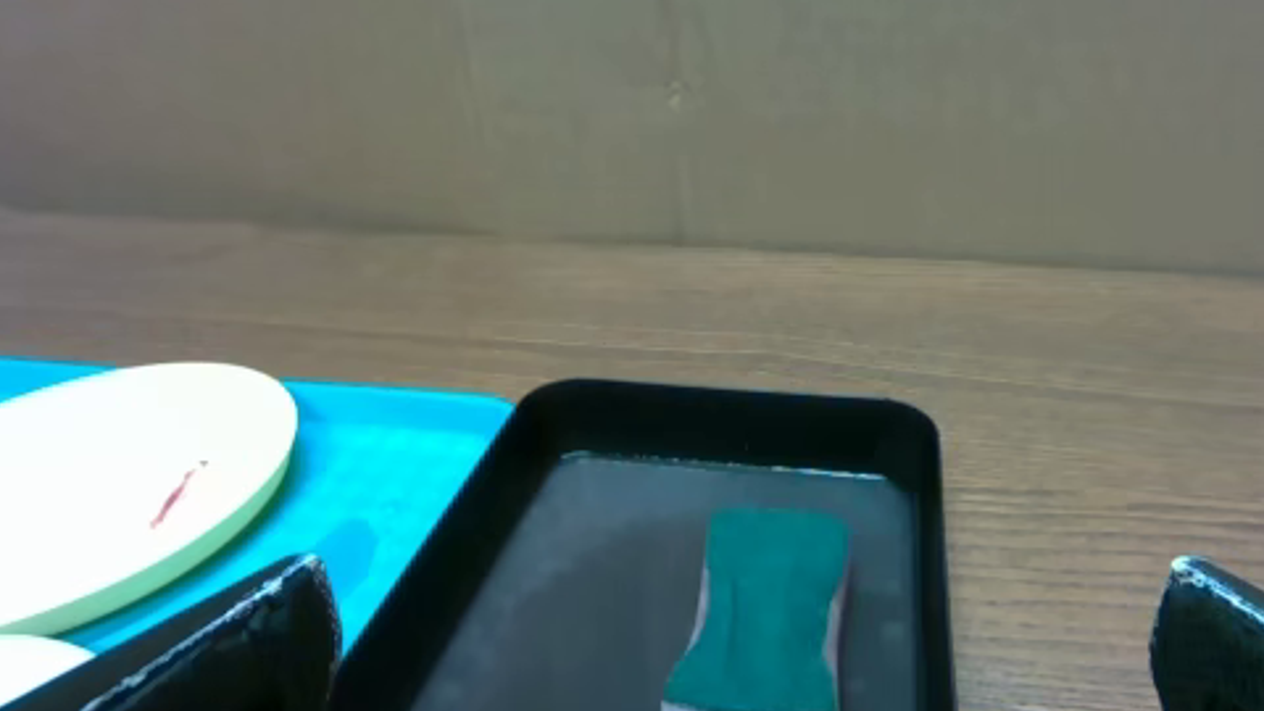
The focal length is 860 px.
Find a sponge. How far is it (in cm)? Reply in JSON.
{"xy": [751, 704], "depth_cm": 25.7}
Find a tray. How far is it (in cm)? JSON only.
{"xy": [504, 670], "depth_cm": 30.2}
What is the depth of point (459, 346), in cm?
52.3
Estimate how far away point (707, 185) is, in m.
0.630
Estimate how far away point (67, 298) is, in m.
0.597
